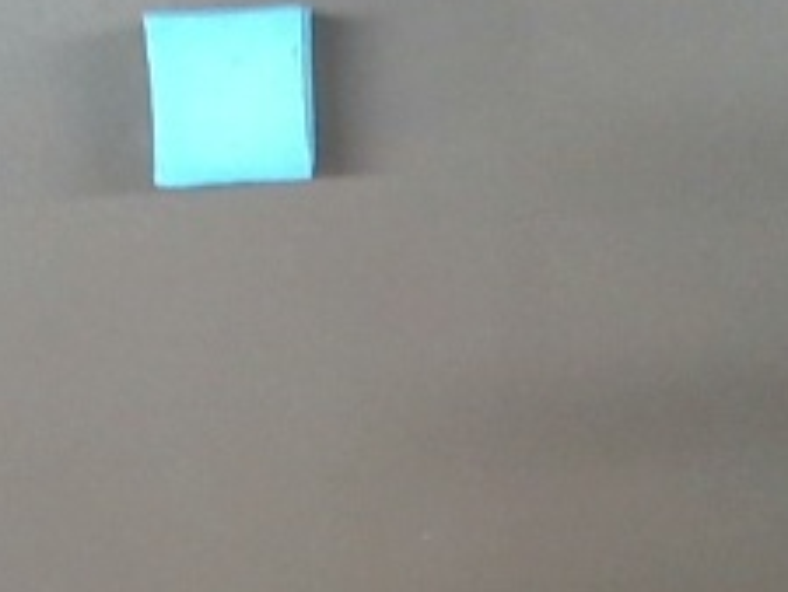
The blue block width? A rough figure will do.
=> Maybe 0.06 m.
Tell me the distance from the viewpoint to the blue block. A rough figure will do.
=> Depth: 0.49 m.
